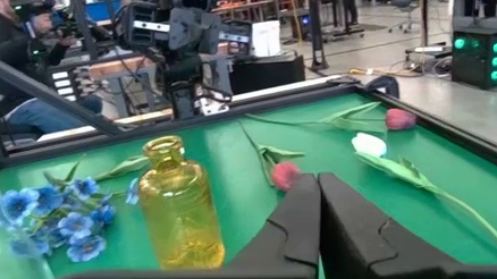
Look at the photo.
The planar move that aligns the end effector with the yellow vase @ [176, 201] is 7.6 centimetres to the left and 7.5 centimetres down.
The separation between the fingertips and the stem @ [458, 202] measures 32.0 centimetres.
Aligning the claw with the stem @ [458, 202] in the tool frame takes 17.7 centimetres to the right and 14.2 centimetres down.
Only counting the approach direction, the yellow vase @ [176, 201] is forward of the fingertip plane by 11.9 centimetres.
